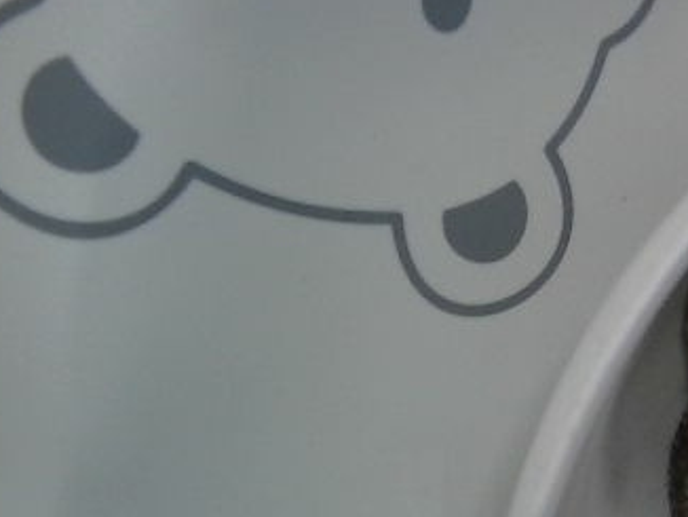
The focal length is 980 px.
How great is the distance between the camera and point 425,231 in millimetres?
170

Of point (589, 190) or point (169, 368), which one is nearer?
point (169, 368)

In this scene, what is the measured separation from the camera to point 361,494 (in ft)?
0.567

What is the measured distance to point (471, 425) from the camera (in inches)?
7.04

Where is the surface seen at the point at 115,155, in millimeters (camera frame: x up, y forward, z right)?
(15, 150, -34)

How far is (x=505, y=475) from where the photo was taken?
0.601ft

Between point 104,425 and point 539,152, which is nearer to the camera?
point 104,425

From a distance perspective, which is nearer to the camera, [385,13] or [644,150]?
[385,13]

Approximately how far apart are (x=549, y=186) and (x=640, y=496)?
0.058 meters

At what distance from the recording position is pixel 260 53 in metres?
0.156

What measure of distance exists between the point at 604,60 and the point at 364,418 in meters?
0.078

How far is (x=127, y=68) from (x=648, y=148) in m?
0.096

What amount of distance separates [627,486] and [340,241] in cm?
6.6

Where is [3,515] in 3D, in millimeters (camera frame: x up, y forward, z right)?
(-39, 152, -52)

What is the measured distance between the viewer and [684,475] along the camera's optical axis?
16.4cm

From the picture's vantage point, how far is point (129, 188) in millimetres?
152

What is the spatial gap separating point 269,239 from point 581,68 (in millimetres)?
65

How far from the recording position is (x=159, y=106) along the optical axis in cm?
15.1

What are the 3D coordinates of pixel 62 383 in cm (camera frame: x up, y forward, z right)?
(-1.9, 15.2, -4.3)

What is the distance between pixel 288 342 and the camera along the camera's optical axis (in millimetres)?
164

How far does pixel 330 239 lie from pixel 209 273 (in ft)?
0.068
